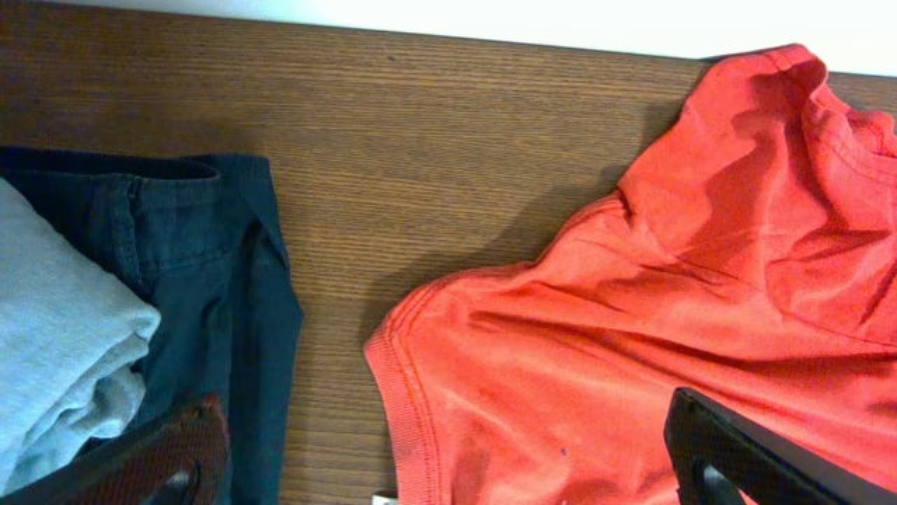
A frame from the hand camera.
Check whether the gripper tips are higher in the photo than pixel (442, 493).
Yes.
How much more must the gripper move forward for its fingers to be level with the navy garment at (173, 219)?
104 mm in the pointing direction.
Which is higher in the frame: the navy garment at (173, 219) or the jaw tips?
The navy garment at (173, 219) is higher in the frame.
